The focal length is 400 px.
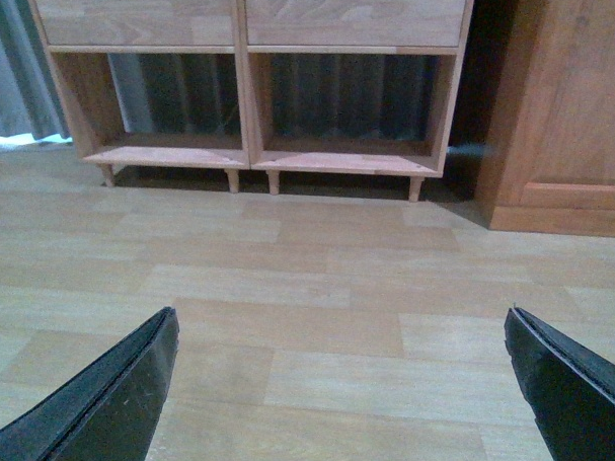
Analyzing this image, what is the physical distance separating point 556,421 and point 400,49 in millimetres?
1117

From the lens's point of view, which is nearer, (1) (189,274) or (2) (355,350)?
(2) (355,350)

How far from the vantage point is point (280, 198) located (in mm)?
1251

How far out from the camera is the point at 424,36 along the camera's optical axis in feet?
3.349

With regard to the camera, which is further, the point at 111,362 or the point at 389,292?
the point at 389,292

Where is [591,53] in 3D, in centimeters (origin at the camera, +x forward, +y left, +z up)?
(89.1, -62.9, 39.4)

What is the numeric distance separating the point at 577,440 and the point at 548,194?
1.144 m

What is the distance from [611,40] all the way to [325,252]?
30.91 inches

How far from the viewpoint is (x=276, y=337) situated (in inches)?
30.97

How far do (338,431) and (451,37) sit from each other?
3.096ft

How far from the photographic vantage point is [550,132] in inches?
38.83

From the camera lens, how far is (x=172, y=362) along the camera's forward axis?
0.098 m

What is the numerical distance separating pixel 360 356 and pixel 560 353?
70.1 cm

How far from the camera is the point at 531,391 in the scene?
9.0 cm

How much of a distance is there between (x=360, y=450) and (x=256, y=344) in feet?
0.884

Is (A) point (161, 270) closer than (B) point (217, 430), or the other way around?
(B) point (217, 430)

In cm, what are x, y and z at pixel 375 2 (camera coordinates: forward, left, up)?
(99.1, -16.7, 56.3)

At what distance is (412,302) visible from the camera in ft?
2.858

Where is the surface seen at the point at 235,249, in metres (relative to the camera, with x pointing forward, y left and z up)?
(1.029, 0.184, -0.049)

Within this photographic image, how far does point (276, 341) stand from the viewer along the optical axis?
0.779 meters

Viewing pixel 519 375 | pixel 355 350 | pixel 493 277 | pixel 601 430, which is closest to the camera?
pixel 601 430

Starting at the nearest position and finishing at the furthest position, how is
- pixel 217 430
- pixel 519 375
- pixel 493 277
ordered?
pixel 519 375, pixel 217 430, pixel 493 277

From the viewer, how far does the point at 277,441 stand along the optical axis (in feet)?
2.002
